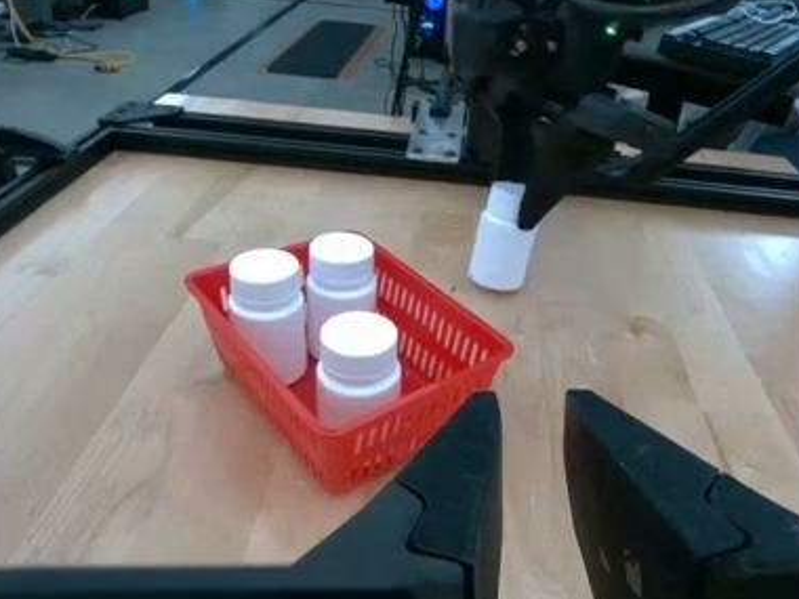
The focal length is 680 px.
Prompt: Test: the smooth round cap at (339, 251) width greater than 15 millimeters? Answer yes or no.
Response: Yes

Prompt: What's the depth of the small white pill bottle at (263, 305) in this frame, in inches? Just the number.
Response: 14.0

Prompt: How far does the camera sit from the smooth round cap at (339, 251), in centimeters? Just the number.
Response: 37.7

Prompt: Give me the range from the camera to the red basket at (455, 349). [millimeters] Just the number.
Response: 379

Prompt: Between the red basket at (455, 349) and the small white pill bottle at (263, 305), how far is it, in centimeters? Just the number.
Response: 10.5

